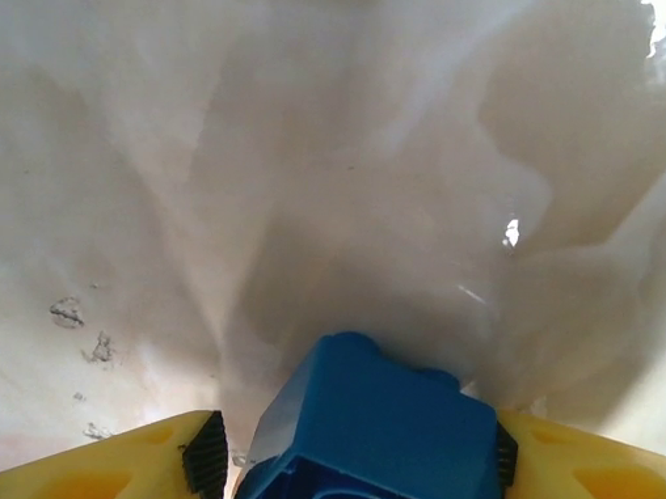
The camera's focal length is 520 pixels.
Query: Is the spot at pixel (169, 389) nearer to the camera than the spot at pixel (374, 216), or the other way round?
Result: The spot at pixel (374, 216)
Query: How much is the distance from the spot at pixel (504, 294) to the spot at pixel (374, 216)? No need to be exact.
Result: 2cm
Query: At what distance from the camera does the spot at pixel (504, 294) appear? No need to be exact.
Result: 7cm
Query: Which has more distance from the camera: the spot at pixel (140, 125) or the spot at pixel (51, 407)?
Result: The spot at pixel (51, 407)
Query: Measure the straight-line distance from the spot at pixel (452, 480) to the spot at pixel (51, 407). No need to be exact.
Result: 10cm
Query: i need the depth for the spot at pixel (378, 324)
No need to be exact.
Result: 8cm
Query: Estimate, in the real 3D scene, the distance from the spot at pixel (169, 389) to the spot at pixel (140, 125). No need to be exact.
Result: 6cm
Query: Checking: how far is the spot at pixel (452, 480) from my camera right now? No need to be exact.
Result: 7cm
